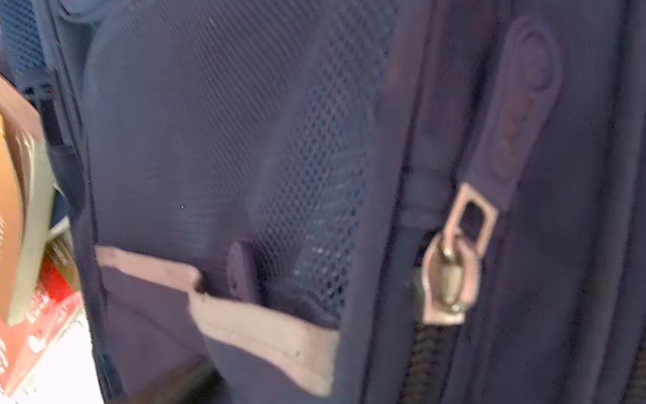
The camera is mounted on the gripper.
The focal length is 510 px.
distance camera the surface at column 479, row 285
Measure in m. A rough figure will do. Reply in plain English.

From the lens, the surface at column 479, row 285 is about 0.09 m away.

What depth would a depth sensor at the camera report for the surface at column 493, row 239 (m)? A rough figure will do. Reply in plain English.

Along the camera's viewing axis, the surface at column 493, row 239 is 0.09 m out.

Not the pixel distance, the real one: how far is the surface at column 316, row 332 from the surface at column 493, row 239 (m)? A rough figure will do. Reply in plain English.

Measured in 3D, the distance from the surface at column 316, row 332 to the surface at column 493, row 239 is 0.04 m.

